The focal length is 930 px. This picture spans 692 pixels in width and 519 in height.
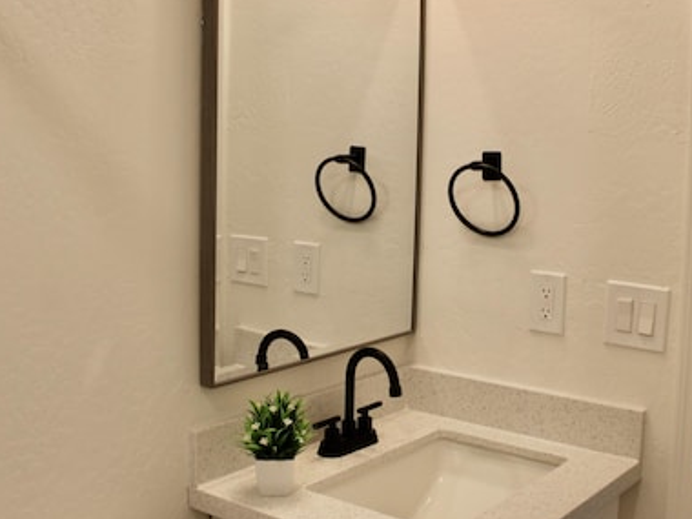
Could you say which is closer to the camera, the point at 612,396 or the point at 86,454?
the point at 86,454

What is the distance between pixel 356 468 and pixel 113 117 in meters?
0.81

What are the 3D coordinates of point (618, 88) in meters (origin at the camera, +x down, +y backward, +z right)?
(-0.34, -1.83, 0.54)

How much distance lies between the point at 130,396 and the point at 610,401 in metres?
0.95

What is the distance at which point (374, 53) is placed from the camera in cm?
200

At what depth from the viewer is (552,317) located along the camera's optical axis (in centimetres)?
194

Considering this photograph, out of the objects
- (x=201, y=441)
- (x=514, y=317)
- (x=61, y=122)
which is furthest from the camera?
(x=514, y=317)

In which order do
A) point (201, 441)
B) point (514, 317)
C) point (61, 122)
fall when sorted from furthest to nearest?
point (514, 317) → point (201, 441) → point (61, 122)

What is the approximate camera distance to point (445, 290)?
212 centimetres

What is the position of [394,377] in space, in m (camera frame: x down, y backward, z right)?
(0.23, -1.79, 0.09)

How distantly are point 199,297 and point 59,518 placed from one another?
43 centimetres

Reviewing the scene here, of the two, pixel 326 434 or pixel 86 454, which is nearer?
pixel 86 454

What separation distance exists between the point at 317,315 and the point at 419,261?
0.34m

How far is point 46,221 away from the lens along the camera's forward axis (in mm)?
1434

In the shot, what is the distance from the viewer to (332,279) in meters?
1.96

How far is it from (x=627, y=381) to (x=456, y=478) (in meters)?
0.42

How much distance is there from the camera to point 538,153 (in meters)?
1.94

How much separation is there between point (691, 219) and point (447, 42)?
671mm

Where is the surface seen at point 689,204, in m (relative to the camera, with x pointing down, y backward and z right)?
(-0.10, -1.75, 0.65)

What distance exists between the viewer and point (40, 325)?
1.44 m

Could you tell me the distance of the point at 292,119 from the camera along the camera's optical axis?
185 centimetres

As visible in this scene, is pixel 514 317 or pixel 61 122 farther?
pixel 514 317

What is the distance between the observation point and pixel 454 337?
2.12 metres
